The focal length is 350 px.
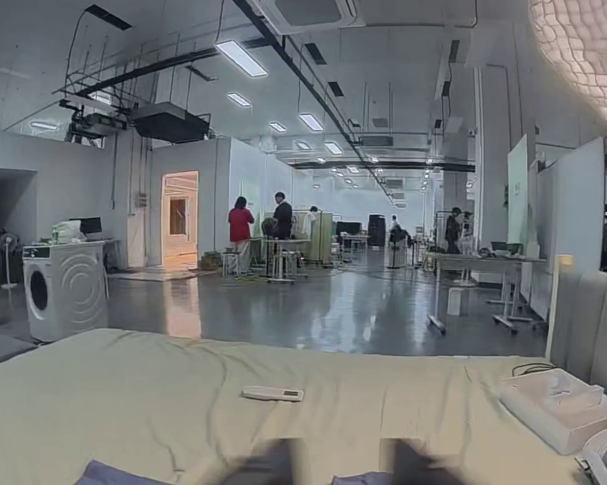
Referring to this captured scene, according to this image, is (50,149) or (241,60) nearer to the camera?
(241,60)

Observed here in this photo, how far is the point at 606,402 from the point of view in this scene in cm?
55.9

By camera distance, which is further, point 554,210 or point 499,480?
point 554,210

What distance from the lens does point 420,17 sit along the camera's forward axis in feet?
18.459

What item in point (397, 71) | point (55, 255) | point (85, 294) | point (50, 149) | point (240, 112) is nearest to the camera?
point (55, 255)

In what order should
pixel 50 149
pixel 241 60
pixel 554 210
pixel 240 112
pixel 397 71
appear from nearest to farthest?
pixel 554 210 < pixel 241 60 < pixel 50 149 < pixel 397 71 < pixel 240 112

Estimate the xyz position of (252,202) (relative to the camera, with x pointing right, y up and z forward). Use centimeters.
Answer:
(-115.1, 90.3, 791.7)

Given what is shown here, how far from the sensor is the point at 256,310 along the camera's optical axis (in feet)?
13.487

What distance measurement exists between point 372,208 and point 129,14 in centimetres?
640.0

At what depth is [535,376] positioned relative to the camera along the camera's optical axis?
2.488 feet

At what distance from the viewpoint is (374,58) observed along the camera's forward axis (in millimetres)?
7100

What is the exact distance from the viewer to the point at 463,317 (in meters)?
3.659

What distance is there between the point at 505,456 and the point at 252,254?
681.6 cm

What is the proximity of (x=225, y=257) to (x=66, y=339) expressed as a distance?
19.279 feet

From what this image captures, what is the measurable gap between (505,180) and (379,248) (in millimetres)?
2933

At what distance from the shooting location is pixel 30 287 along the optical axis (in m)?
2.551

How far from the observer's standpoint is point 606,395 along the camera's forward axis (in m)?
0.611

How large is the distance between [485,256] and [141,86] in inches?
309.04

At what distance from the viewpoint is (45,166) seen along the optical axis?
612.4 centimetres

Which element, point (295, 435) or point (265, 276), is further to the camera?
point (265, 276)

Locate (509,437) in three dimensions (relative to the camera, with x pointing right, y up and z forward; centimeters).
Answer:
(44.1, -41.1, 59.3)

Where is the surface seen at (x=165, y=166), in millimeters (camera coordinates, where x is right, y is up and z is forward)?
(-3302, 1879, 8099)

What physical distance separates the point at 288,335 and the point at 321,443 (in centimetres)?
256.7
